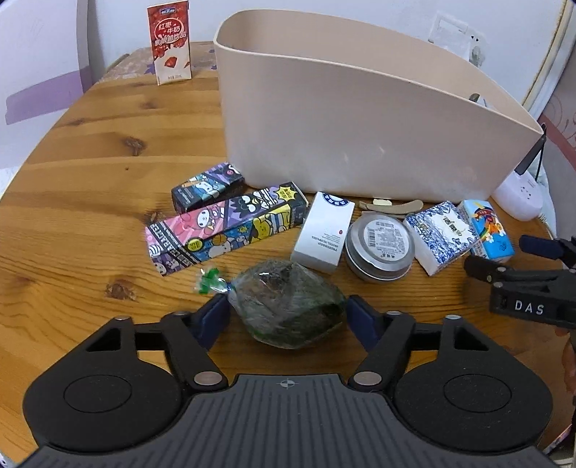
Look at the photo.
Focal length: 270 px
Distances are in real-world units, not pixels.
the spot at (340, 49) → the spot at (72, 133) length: 361 millimetres
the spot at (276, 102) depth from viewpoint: 139 millimetres
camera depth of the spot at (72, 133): 255 millimetres
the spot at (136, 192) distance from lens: 207 millimetres
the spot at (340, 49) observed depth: 267 millimetres
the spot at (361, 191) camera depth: 210 millimetres
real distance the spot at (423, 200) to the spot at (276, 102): 161 millimetres
